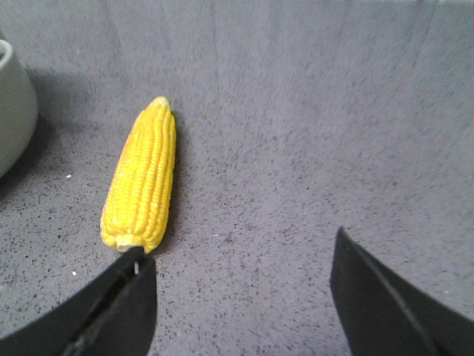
Relative to the jaws, the side-to-side position of the corn seen at (134,219) is 80 mm left.
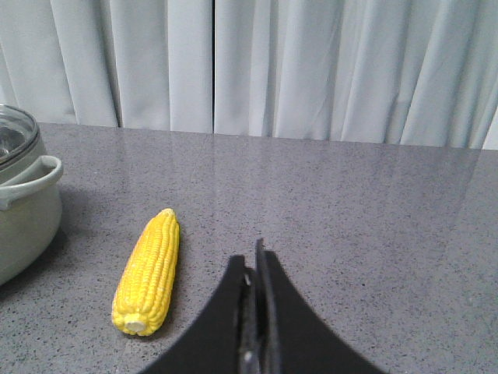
Relative to the jaws, the side-to-side position of the corn seen at (142,296) is 98 mm left.
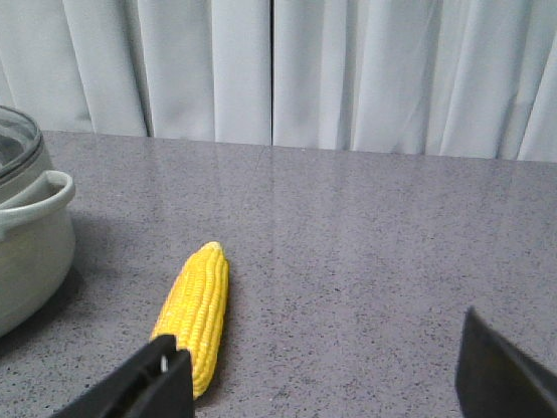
Relative to the jaws, the side-to-side position of the lid seen at (17,135) is 267 mm left.
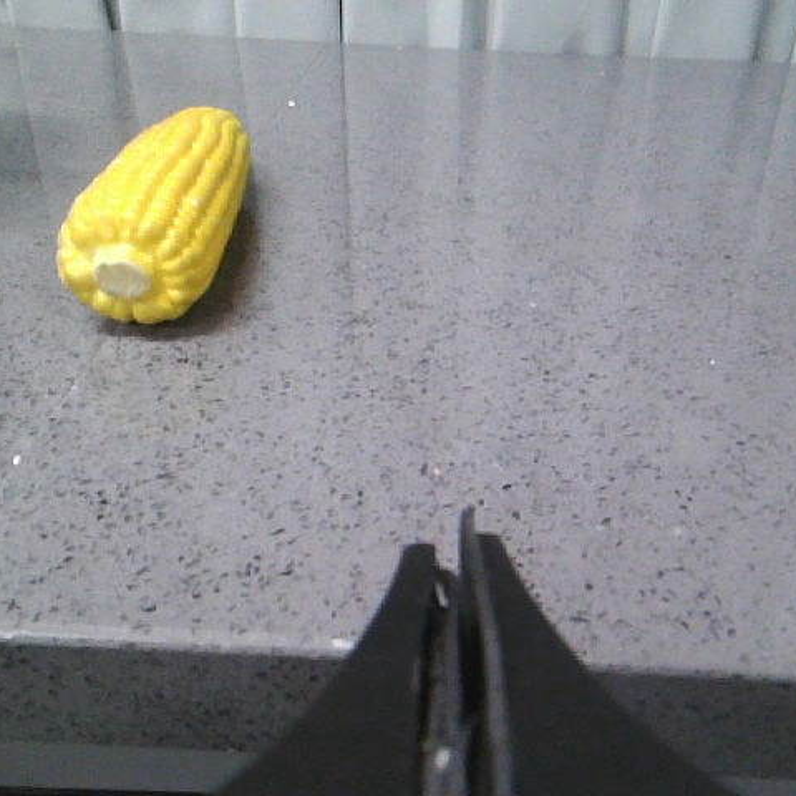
Relative to the jaws, the side-to-side position of the corn seen at (143,236) is 99 mm left.
